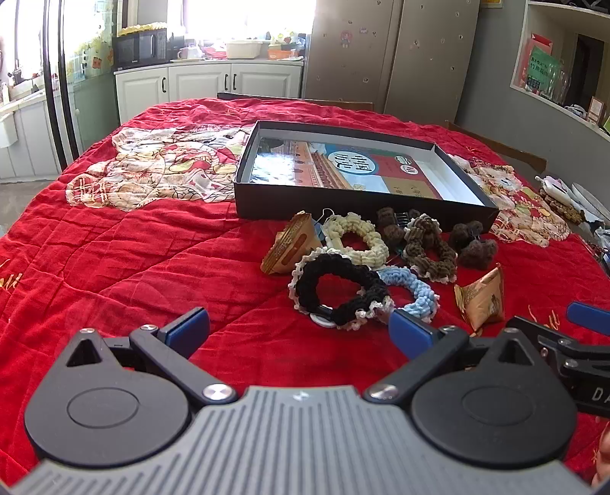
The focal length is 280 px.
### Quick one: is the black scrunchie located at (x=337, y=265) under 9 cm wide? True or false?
True

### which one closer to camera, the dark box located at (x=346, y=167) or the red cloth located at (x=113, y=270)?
The red cloth

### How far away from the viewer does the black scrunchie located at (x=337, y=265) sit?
204 mm

